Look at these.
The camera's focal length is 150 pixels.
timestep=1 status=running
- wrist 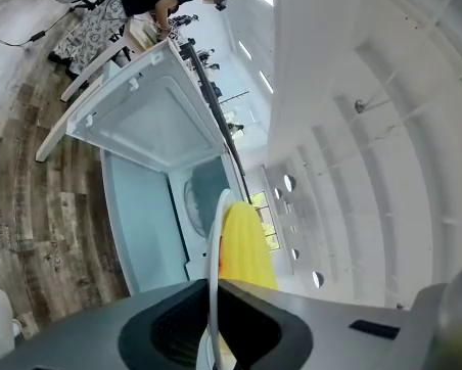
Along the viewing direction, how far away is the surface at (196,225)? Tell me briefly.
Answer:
0.54 m or so.
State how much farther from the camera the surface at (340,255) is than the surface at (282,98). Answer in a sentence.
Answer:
My estimate is 0.89 m.
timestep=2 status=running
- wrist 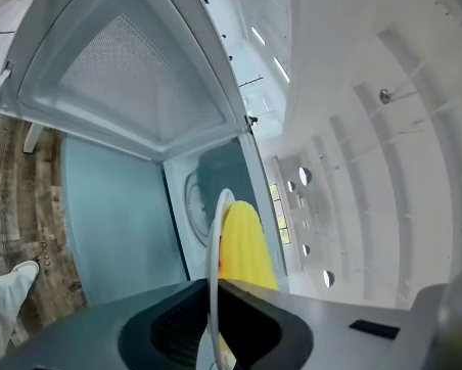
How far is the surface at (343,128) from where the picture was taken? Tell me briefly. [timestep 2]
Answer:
Estimated at 3.69 m.
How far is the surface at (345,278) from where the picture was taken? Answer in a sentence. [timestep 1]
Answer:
It's about 3.67 m away.
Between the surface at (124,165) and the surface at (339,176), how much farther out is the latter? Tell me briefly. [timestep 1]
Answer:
Looks like 3.74 m.
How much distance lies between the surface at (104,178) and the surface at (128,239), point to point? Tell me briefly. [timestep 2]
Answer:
0.12 m
